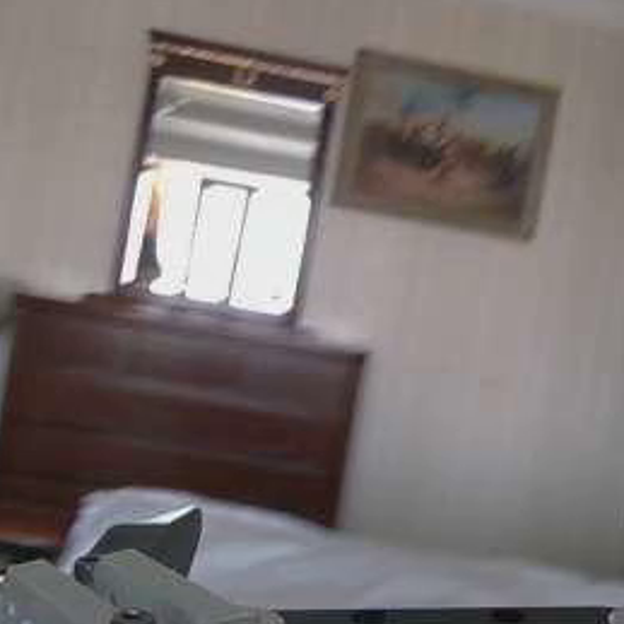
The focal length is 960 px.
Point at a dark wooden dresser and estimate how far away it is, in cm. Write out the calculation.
Location: (131, 391)
Edge pixels: (9, 390), (347, 443)
Size in pixels = sqrt((347 - 9)**2 + (443 - 390)**2) = 342 px
True size ~ 108.9 cm
Depth = focal length * true size / size in pixels = 960 * 108.9 / 342 = 305.7 cm
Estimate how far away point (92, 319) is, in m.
3.027
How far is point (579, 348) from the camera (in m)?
3.693
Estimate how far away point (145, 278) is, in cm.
344.2
